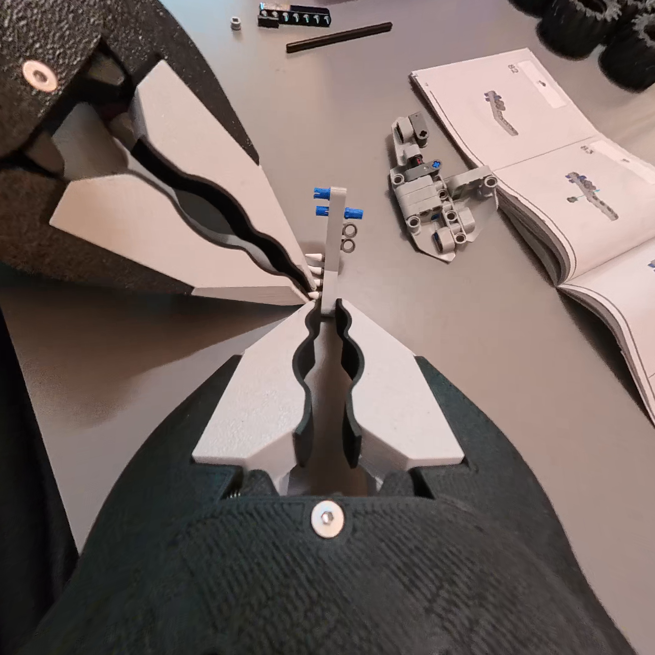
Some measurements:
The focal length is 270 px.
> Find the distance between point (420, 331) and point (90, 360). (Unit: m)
Looks like 0.172 metres.
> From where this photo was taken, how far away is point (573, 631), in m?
I'd say 0.038 metres.
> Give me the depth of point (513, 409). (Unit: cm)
Somewhere near 15.4 centimetres.
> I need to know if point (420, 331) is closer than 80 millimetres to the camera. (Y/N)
N
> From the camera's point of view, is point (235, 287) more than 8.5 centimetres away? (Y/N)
Y
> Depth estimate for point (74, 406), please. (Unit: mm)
Close to 128 millimetres.
